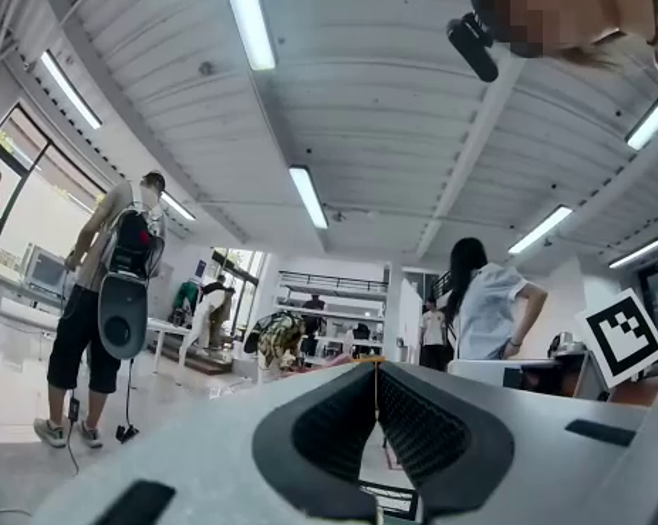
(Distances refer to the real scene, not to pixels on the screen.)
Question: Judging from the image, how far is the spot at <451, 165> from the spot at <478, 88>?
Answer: About 0.93 meters

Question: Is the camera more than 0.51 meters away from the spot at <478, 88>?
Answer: Yes

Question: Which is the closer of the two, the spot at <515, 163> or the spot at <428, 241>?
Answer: The spot at <515, 163>

